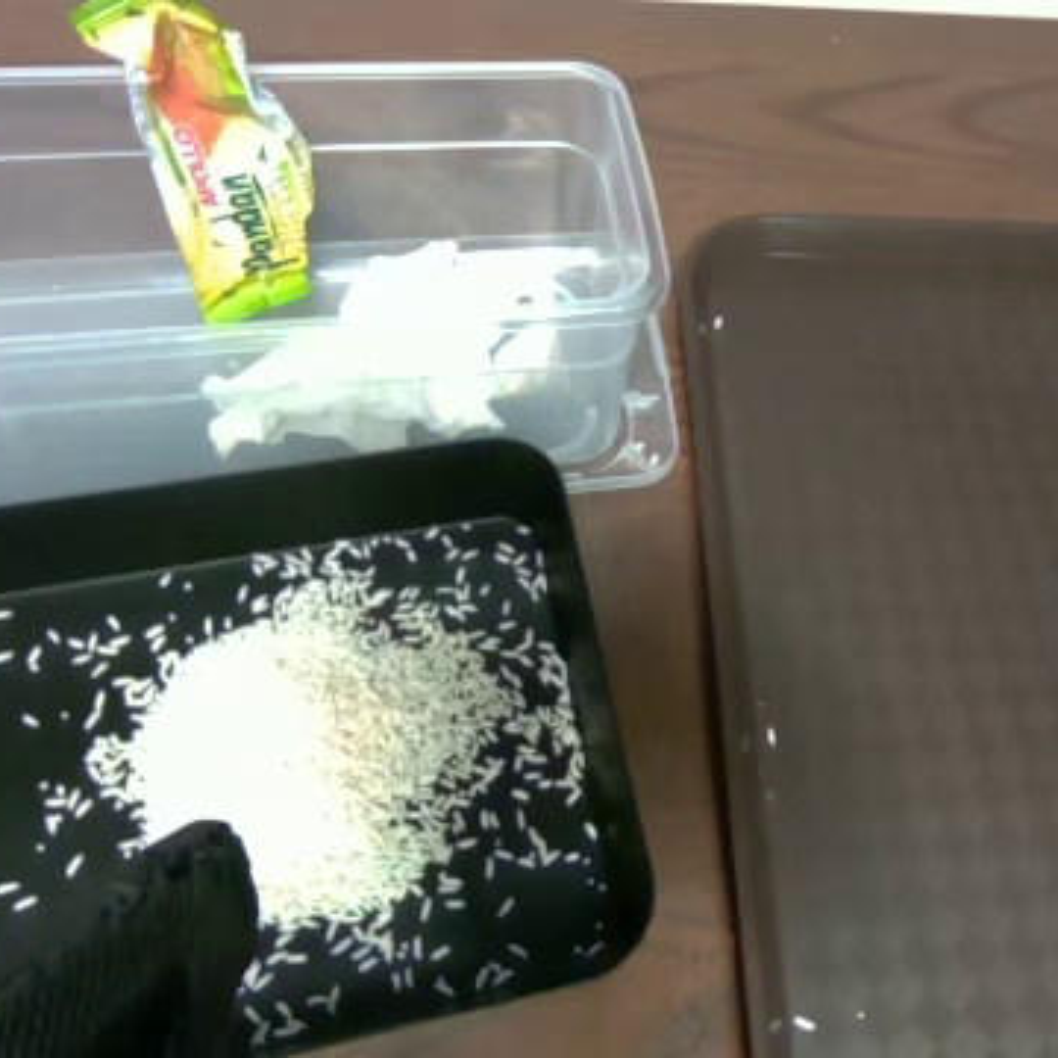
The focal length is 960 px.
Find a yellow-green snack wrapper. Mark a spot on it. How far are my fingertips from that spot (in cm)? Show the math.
Where the fingertips would meet: at (662, 866), depth ≈ 9.5 cm
Yellow-green snack wrapper: at (230, 157), depth ≈ 36.4 cm
Forward = object depth - fingertip depth = 36.4 - 9.5 = 26.9 cm
Right of the fingertips ≈ -16.9 cm
Down from the fingertips ≈ -17.6 cm
Distance = sqrt(forward^2 + right^2 + down^2) = sqrt(26.9^2 + (-16.9)^2 + (-17.6)^2) = 36.3 cm
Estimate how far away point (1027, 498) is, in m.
0.410
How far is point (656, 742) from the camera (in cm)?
34.0
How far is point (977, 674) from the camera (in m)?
0.365
